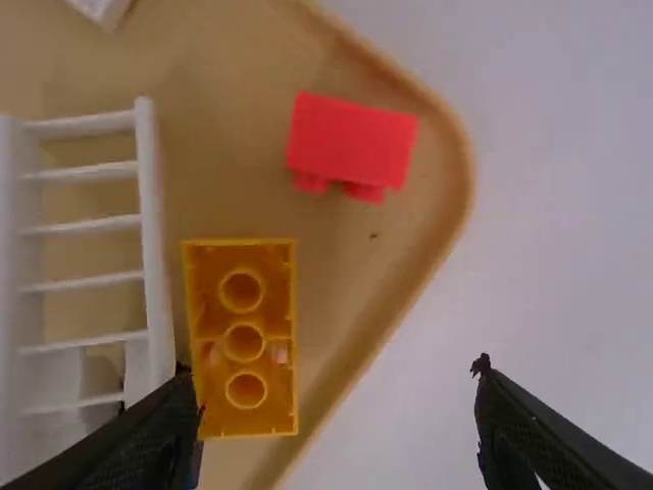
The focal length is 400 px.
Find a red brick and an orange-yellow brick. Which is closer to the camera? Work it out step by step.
Red brick: pixel (353, 142), depth ~ 10.4 cm
Orange-yellow brick: pixel (244, 337), depth ~ 12.4 cm
Compare the depths: 10.4 < 12.4
Closer to the camera: red brick
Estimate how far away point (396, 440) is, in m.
0.163
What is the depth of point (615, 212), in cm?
15.0
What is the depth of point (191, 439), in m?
0.089
